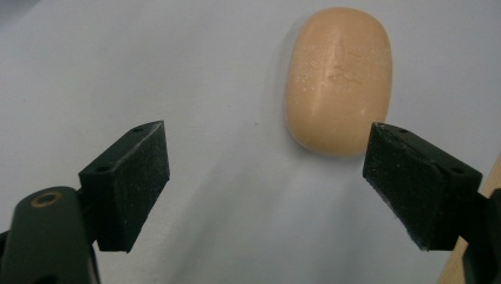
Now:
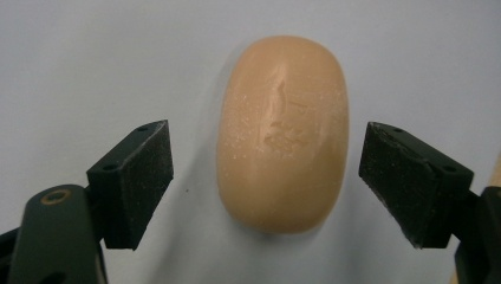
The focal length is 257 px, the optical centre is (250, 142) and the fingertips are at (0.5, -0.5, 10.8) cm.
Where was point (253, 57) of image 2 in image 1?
[319, 20]
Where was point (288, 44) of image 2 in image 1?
[347, 12]
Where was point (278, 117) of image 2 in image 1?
[339, 62]
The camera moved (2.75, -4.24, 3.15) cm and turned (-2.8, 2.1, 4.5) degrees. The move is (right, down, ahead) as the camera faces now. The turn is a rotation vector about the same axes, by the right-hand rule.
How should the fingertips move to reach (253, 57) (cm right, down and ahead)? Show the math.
Same point in image 1: (319, 20)
Lens distortion: small
Without the rotation = (319, 20) rotated by (2.8, -2.1, -4.5) degrees = (300, 1)
Parallax in y = 1 − 57 = -56 px
Pixels from centre = 1 − 142 = -141 px
Depth = (focal length × move down − pixels from centre × move ahead) / parallax = (257 × (-4.24) − (-141) × 3.15) / (-56) = (-1089.68 − (-444.15)) / (-56) = -645.53 / (-56) = 11.5 cm
Right of the camera = (x − centre x) × depth / focal length = (253 − 250) × 11.5 / 257 = 0.1 cm
Down from the camera = (y − centre y) × depth / focal length = (57 − 142) × 11.5 / 257 = -3.8 cm
From the fingertips = (right, down, depth) − fingertips = (0.1, -3.8, 11.5) − (0.5, -0.5, 10.8) = (-0.4, -3.3, 0.7) cm
Is that point where the fingertips would close? no
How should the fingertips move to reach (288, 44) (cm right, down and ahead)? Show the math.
Same point in image 1: (347, 12)
Lens distortion: small
Without the rotation = (347, 12) rotated by (2.8, -2.1, -4.5) degrees = (328, -9)
Parallax in y = -9 − 44 = -53 px
Pixels from centre = -9 − 142 = -151 px
Depth = (focal length × move down − pixels from centre × move ahead) / parallax = (257 × (-4.24) − (-151) × 3.15) / (-53) = (-1089.68 − (-475.65)) / (-53) = -614.03 / (-53) = 11.6 cm
Right of the camera = (x − centre x) × depth / focal length = (288 − 250) × 11.6 / 257 = 1.7 cm
Down from the camera = (y − centre y) × depth / focal length = (44 − 142) × 11.6 / 257 = -4.4 cm
From the fingertips = (right, down, depth) − fingertips = (1.7, -4.4, 11.6) − (0.5, -0.5, 10.8) = (1.2, -3.9, 0.8) cm
Is that point where the fingertips would close? no
